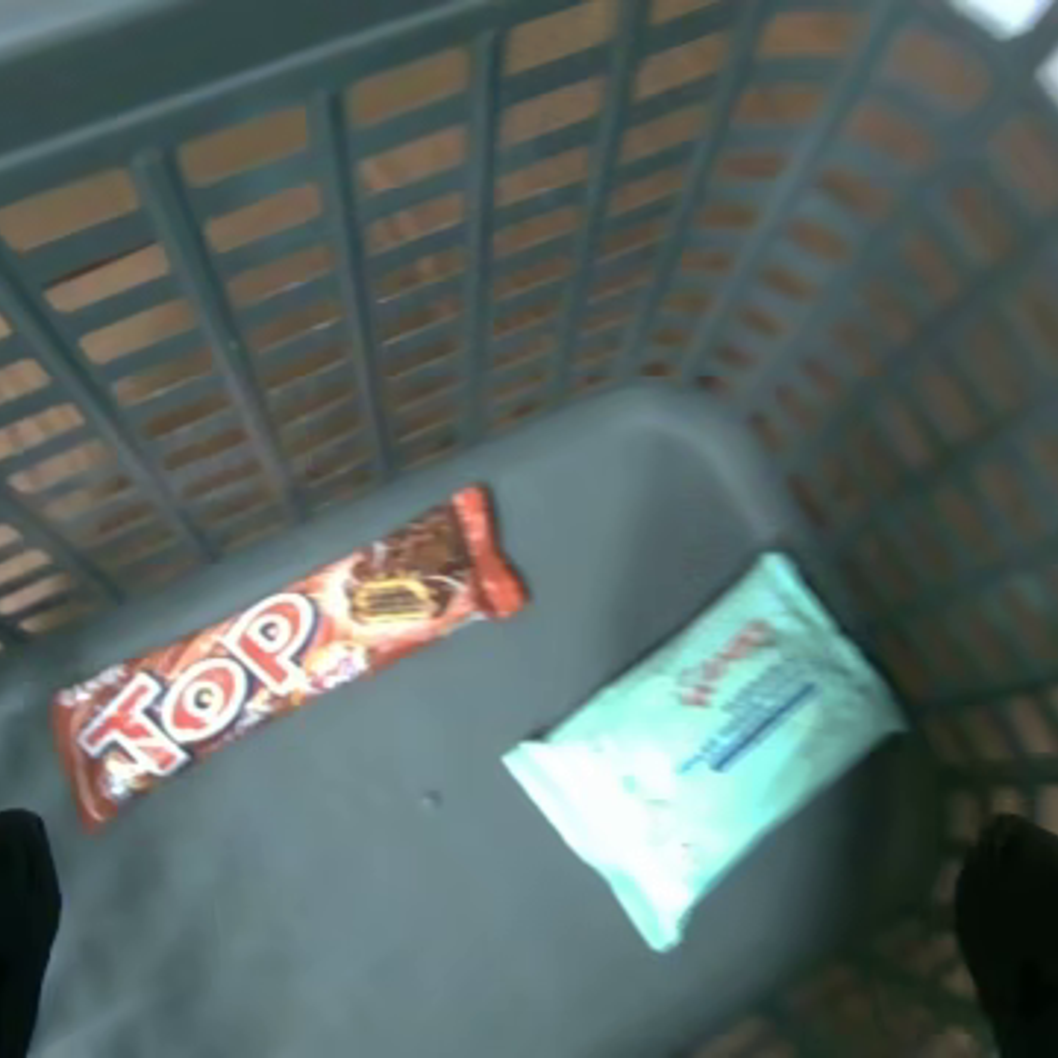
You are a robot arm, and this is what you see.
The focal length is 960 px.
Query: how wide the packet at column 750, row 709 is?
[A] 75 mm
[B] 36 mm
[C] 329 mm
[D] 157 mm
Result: A
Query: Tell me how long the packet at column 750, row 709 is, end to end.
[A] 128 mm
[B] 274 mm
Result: A
